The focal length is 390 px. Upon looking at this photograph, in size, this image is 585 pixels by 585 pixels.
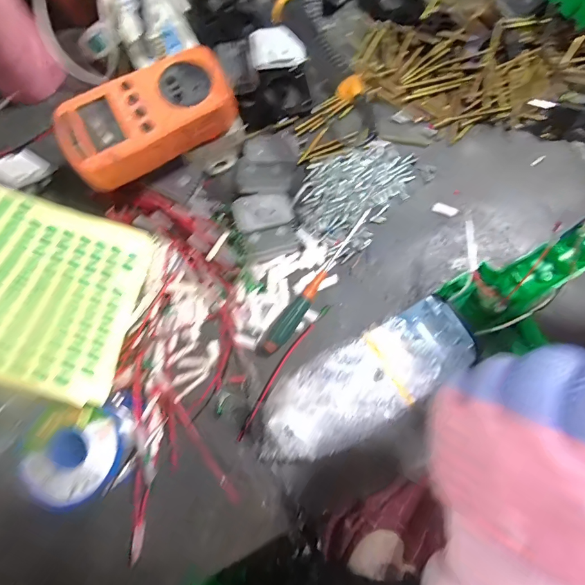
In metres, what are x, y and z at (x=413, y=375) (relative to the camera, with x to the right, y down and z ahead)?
(0.088, 0.060, 0.281)

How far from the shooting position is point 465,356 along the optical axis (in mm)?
277

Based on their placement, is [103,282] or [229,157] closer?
[103,282]

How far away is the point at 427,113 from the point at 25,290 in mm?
363

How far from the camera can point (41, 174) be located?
0.337 meters

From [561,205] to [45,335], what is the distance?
1.379ft

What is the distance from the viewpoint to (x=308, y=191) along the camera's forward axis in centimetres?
34.6

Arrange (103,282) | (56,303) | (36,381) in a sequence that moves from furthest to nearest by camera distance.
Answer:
(103,282) > (56,303) > (36,381)

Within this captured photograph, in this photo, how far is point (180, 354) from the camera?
1.031 ft

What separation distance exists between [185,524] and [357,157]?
332mm

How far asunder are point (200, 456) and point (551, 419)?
0.788 ft

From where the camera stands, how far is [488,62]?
365 millimetres

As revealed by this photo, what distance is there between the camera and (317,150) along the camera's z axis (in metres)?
0.355

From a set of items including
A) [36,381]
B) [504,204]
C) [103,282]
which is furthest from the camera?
[504,204]

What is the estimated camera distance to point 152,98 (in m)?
0.294

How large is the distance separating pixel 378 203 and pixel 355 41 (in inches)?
6.84

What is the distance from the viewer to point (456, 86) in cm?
36.6

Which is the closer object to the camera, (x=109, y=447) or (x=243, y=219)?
(x=109, y=447)

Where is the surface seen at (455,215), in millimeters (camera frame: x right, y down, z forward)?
(144, -68, 341)

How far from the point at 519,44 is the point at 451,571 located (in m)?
0.438

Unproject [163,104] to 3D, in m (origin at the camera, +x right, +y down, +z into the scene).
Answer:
(-0.098, -0.142, 0.293)

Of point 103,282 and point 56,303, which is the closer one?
point 56,303

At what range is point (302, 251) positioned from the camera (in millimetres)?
328
